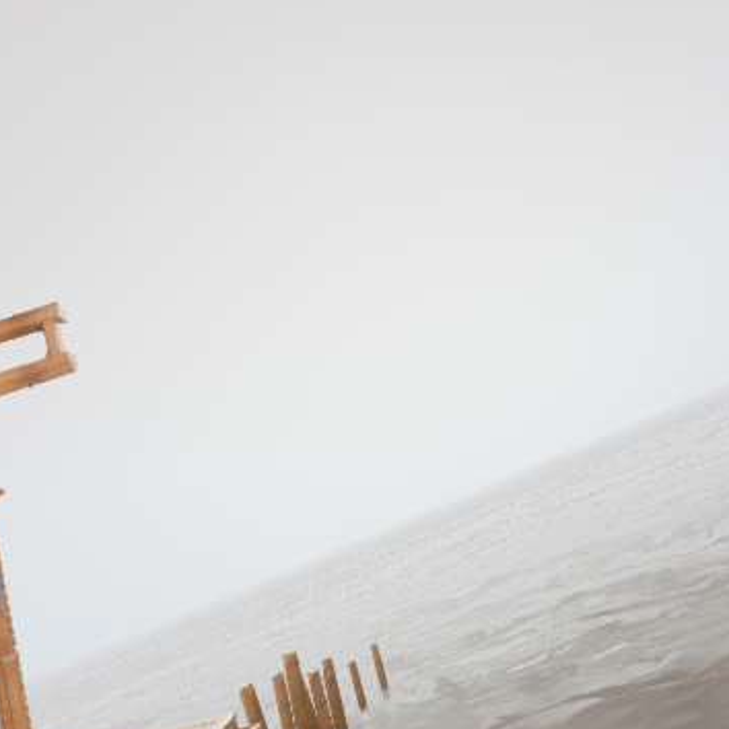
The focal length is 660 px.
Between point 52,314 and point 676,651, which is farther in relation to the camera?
point 676,651

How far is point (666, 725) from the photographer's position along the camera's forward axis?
10473 mm

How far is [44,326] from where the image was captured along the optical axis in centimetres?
1012

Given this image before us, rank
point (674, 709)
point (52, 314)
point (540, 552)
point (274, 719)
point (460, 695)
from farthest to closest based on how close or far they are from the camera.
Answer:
point (540, 552) → point (274, 719) → point (460, 695) → point (674, 709) → point (52, 314)

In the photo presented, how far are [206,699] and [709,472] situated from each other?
30291 mm

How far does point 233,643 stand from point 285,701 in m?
59.1

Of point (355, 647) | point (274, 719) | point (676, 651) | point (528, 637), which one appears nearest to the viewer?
point (676, 651)

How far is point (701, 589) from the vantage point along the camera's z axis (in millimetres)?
16302

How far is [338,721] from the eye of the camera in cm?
1526

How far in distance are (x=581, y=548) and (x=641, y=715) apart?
68.7ft

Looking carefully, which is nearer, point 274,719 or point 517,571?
point 274,719

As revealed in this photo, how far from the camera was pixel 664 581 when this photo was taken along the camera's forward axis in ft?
61.4

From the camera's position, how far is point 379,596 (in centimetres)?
5207

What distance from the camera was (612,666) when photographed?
14174mm

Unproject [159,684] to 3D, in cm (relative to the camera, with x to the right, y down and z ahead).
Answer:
(-1558, 2544, 6053)

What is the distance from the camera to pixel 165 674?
6887 cm

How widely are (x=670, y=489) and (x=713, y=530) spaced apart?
17073mm

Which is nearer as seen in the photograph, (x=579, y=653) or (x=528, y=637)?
(x=579, y=653)

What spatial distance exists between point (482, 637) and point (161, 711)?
22357 mm

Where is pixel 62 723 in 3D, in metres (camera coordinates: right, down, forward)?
(-24.13, 29.53, 64.47)

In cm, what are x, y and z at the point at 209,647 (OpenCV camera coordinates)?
(-1571, 3030, 8014)

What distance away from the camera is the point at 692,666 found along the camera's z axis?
12.1 meters

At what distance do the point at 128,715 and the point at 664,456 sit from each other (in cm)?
5034
